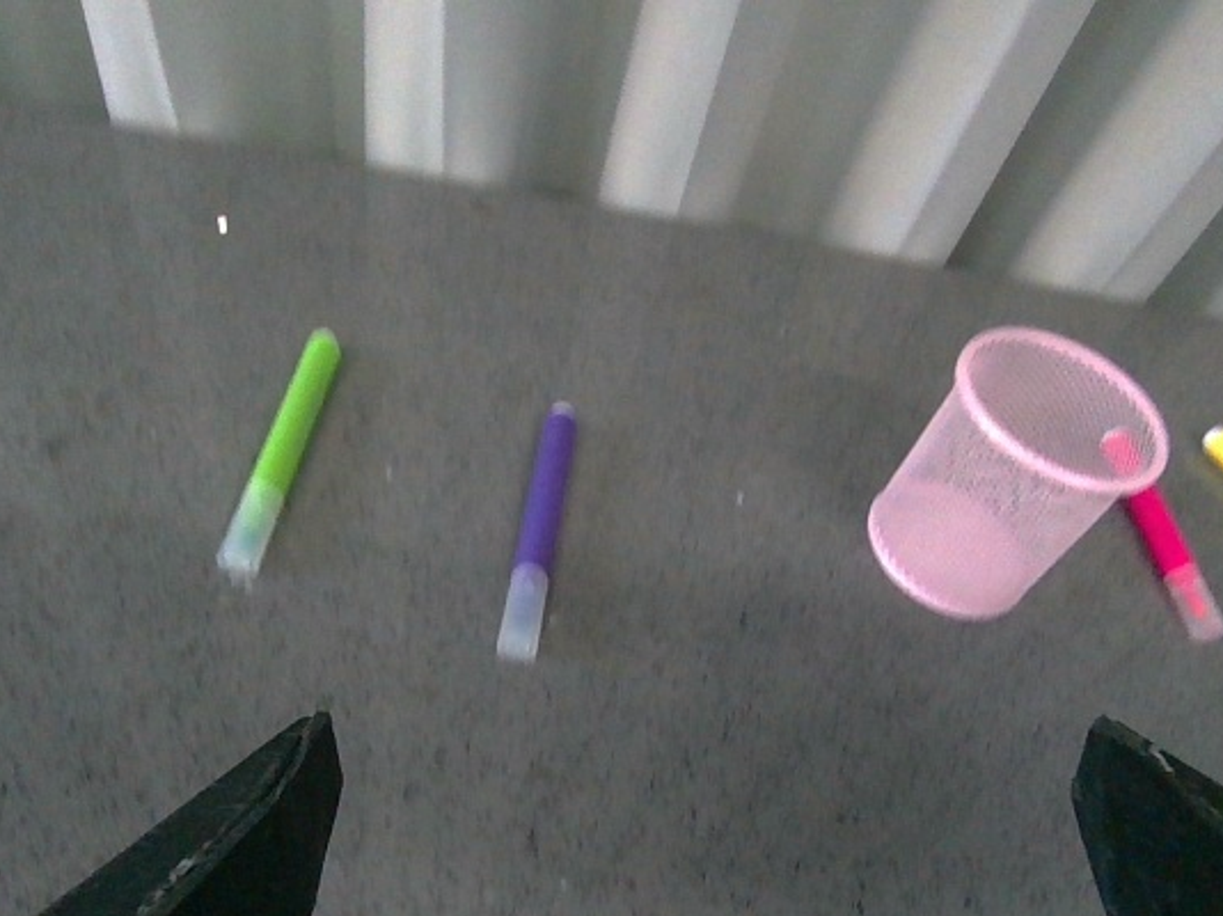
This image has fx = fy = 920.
Operator: If the hand sits mid-frame, which side of it, right or left, has less room to spare because of the cup?
Robot: Right
Operator: Suppose you trimmed away the right half of the picture. Would most of the cup remain?
Robot: No
